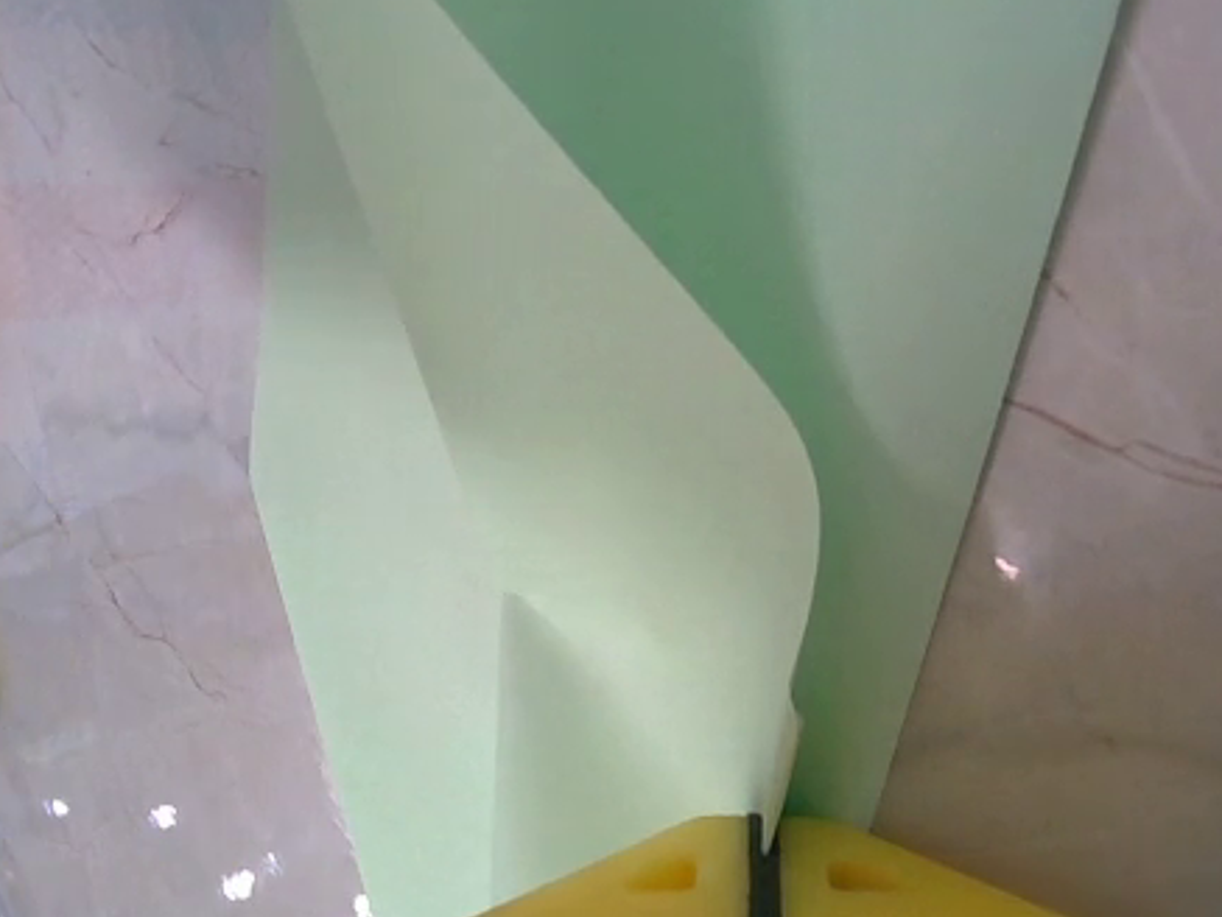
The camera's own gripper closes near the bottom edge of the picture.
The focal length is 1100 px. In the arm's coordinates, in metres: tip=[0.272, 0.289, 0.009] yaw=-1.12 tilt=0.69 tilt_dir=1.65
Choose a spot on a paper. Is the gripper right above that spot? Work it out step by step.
Paper: pixel (798, 23)
Where the gripper would land: (783, 864)
Error right in the image ≈ 0.004 m
Error up in the image ≈ 0.068 m
Image right, in the arm's axes = (cos(yaw), sin(yaw)) = (cos(-1.12), sin(-1.12)) = (0.436, -0.900)
Image up, in the arm's axes = (-sin(yaw), cos(yaw)) = (0.900, 0.436)
Move = error right × image right + error up × image up = 0.004 × (0.436, -0.900) + 0.068 × (0.900, 0.436) = (0.063, 0.026) m
New position = tip + move = (0.272, 0.289) + (0.063, 0.026) = (0.335, 0.315) m
Length of the move = √(0.063² + 0.026²) = 0.068 m
Lined up (within 0.02 m)? 0.068 ≥ 0.02, so no
